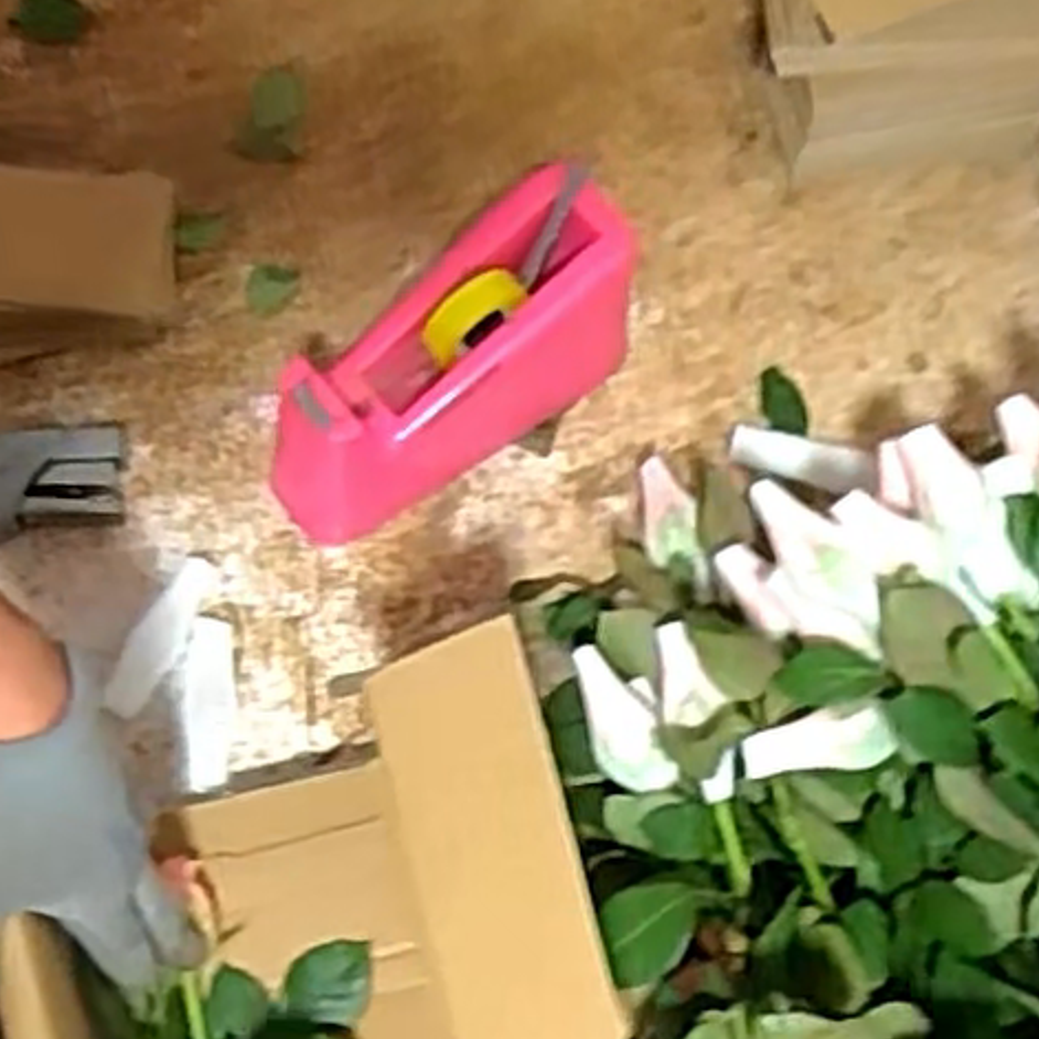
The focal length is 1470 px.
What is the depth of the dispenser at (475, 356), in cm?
74.3
